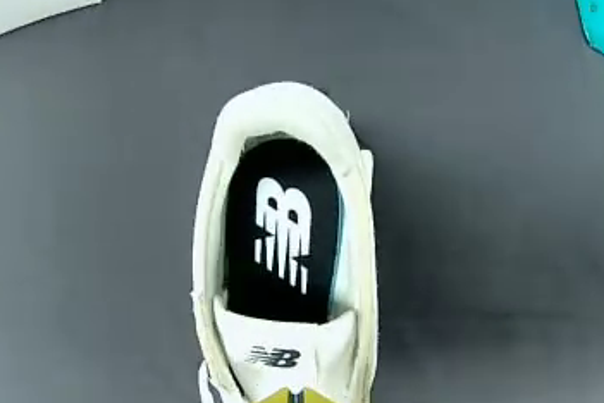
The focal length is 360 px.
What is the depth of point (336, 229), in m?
0.183
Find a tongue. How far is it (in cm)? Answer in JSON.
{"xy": [274, 357], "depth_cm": 13.0}
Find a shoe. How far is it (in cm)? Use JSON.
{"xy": [284, 297], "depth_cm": 19.5}
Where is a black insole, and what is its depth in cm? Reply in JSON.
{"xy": [284, 198], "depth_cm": 18.5}
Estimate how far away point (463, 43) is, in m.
0.202
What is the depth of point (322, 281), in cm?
19.1
